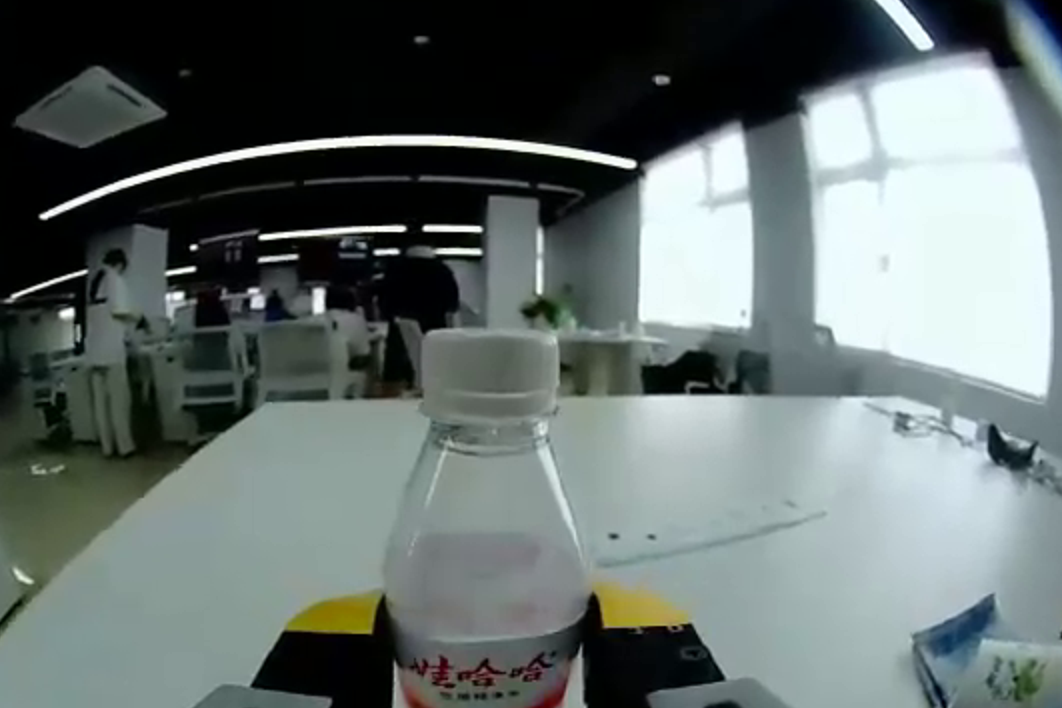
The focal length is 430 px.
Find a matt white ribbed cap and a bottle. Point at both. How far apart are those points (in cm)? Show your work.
Matt white ribbed cap: pixel (483, 373), depth ≈ 8.9 cm
Bottle: pixel (483, 571), depth ≈ 8.7 cm
Difference in the image plane ≈ 4.2 cm
Depth difference = 8.9 - 8.7 = 0.2 cm
Straight-line distance = √(difference in the image plane² + depth difference²) = √(4.2² + 0.2²) = 4.2 cm
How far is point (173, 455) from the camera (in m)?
2.586
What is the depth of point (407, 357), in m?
2.265
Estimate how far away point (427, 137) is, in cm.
321.1
